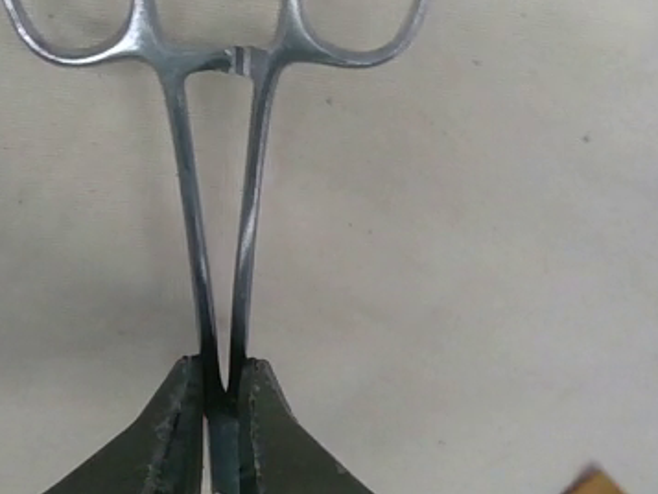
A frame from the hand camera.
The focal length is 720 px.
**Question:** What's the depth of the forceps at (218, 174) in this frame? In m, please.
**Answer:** 0.147 meters.

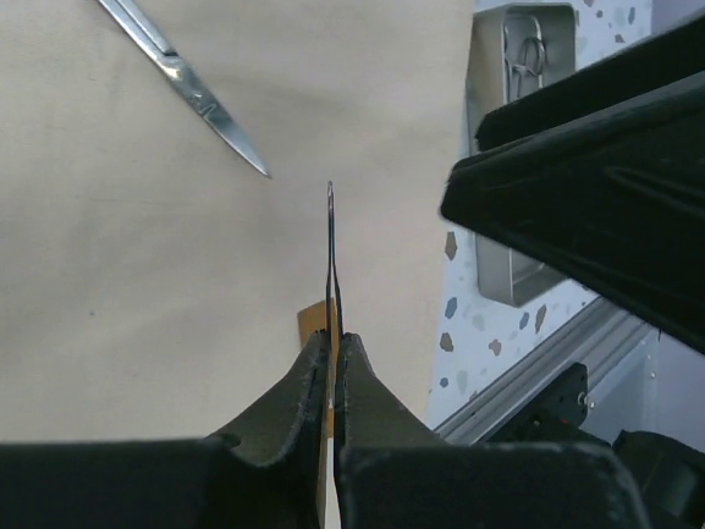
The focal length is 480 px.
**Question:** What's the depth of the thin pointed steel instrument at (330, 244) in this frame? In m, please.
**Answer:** 0.251 meters.

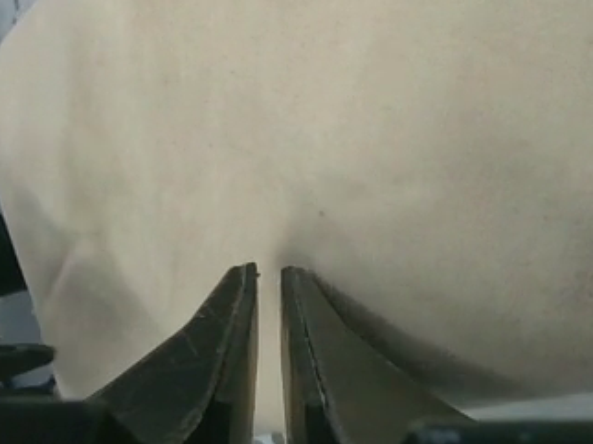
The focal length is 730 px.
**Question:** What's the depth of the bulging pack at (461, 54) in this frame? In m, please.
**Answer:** 0.103 meters.

